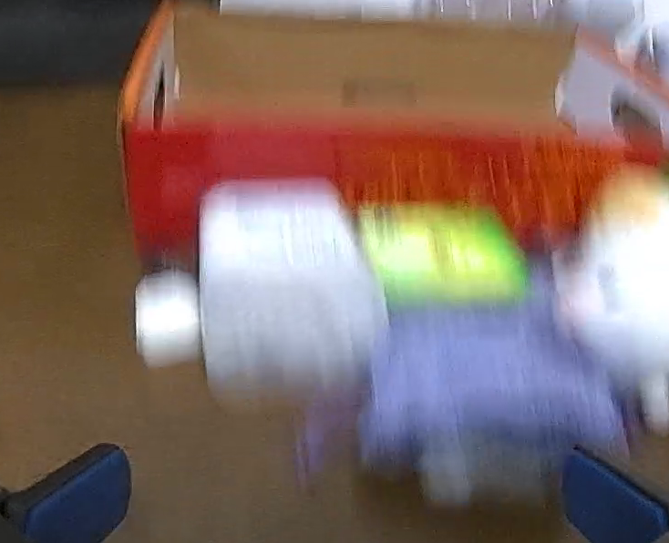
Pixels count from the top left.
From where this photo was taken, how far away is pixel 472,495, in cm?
20 centimeters, roughly.

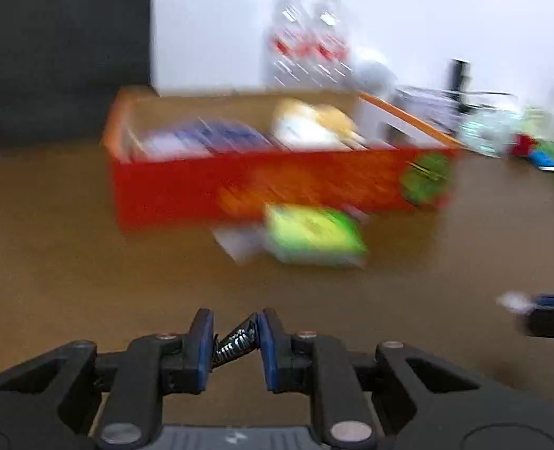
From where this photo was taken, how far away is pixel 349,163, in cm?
32 centimeters, roughly.

